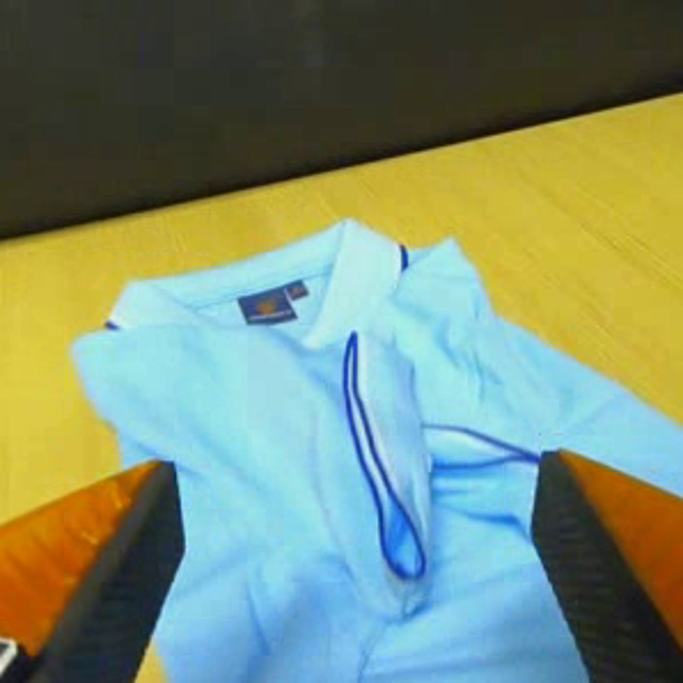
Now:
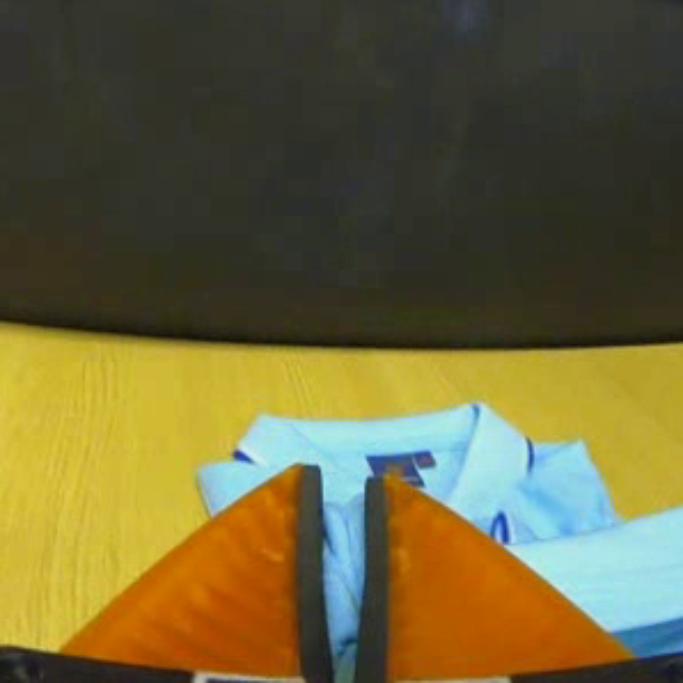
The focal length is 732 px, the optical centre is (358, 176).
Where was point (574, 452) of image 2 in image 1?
[444, 251]
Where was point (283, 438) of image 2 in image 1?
[149, 301]
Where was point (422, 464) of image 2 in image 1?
[295, 295]
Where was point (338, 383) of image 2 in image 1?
[212, 232]
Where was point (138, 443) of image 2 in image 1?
[26, 339]
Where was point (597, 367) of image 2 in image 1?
[486, 168]
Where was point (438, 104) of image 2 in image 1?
out of view
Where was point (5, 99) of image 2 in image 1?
out of view
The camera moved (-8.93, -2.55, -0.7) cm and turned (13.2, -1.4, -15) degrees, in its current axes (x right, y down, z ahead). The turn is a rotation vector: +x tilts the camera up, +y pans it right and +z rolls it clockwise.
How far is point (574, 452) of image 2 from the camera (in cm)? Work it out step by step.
In image 1: (444, 251)
Lens distortion: too large to triangulate
Depth by eye ≈ 37.3 cm
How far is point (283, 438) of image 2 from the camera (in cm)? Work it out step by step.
In image 1: (149, 301)
Lens distortion: too large to triangulate
Depth by eye ≈ 36.7 cm
